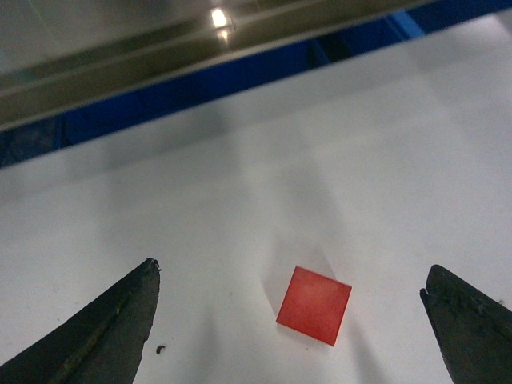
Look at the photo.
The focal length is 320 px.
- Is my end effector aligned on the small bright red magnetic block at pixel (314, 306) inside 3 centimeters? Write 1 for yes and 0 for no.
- 0
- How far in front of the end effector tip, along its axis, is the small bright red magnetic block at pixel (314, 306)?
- 5.2 centimeters
